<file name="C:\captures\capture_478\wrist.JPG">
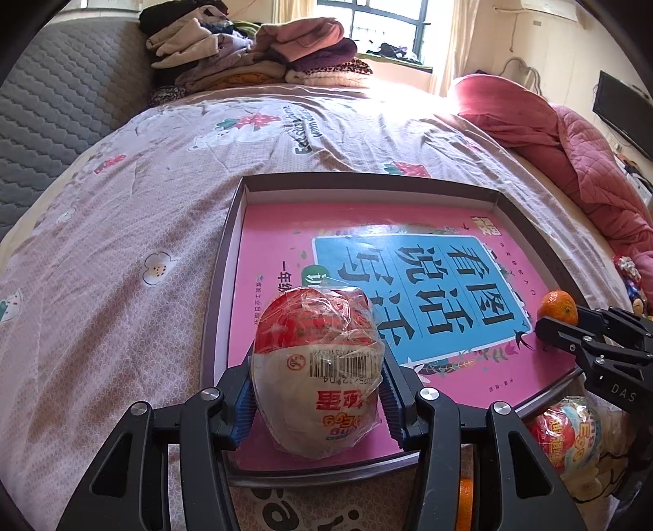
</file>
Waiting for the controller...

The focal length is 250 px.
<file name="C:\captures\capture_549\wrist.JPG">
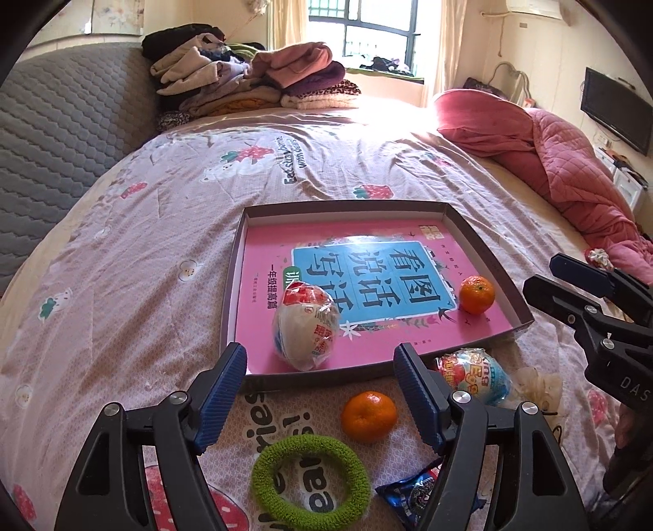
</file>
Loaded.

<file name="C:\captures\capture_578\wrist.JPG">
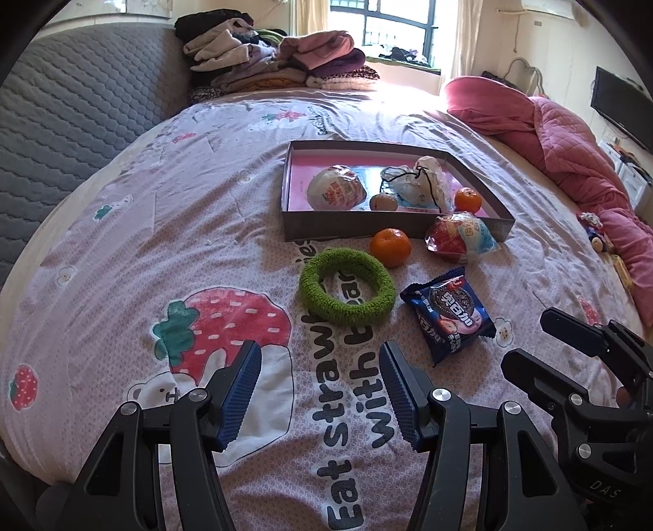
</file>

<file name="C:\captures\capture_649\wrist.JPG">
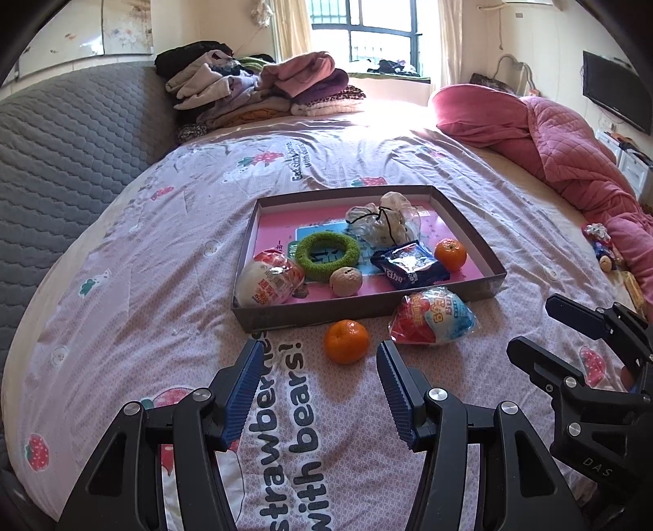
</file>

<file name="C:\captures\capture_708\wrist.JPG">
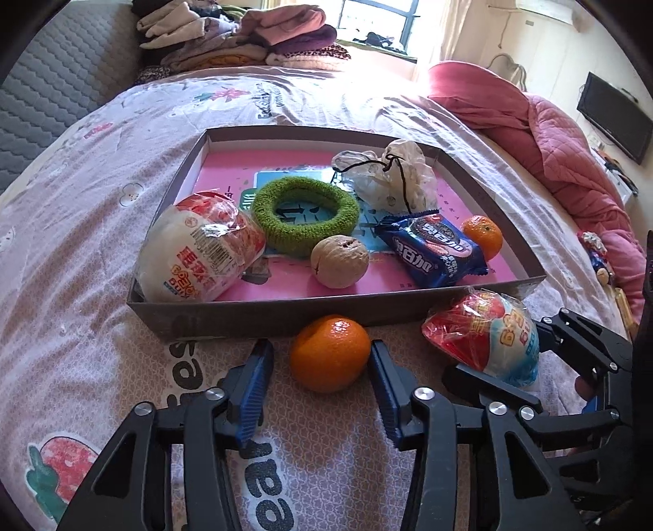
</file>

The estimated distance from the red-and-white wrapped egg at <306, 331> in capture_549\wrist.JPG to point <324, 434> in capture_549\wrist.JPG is 7.9 centimeters.
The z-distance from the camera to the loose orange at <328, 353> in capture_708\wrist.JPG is 10.1 centimeters.
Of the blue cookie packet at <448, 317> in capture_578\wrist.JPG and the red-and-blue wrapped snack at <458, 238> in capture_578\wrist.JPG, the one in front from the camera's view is the blue cookie packet.
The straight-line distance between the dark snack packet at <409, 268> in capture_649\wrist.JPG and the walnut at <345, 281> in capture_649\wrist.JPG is 6.8 centimeters.
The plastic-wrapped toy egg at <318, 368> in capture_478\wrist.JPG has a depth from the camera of 7.7 centimeters.
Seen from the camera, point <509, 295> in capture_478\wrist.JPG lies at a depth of 17.3 centimeters.
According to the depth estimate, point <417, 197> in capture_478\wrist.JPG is 24.0 centimeters from the camera.
